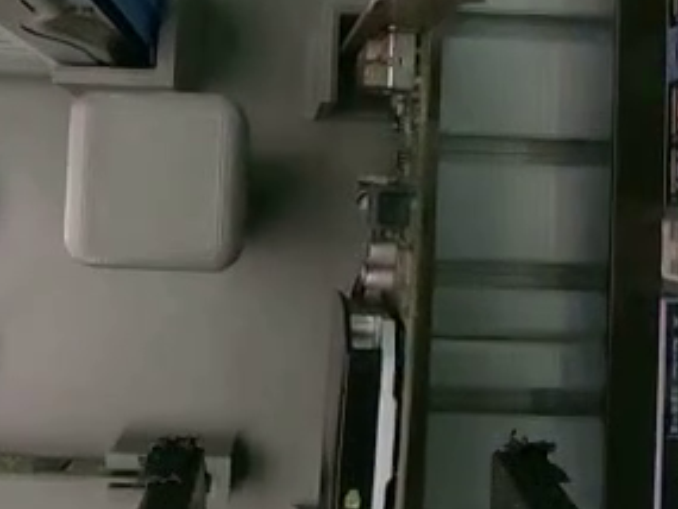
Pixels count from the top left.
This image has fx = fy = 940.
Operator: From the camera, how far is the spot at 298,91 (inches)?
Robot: It's roughly 11.4 in from the lens.
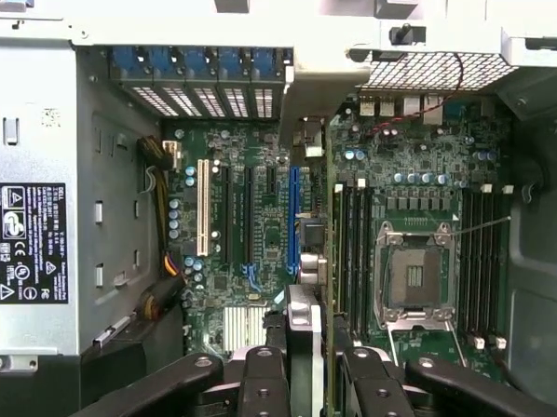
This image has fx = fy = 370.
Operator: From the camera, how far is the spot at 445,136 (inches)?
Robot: It's roughly 13.5 in from the lens.
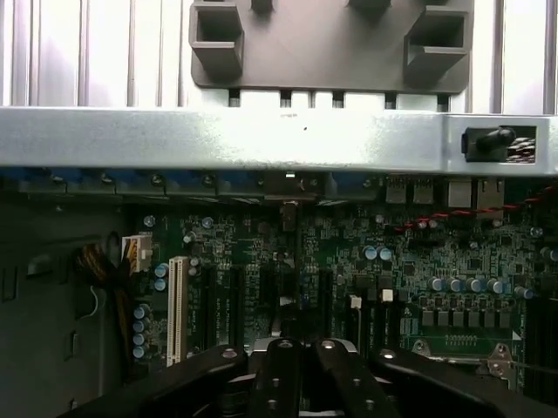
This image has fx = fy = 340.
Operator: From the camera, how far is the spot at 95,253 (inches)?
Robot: It's roughly 7.1 in from the lens.
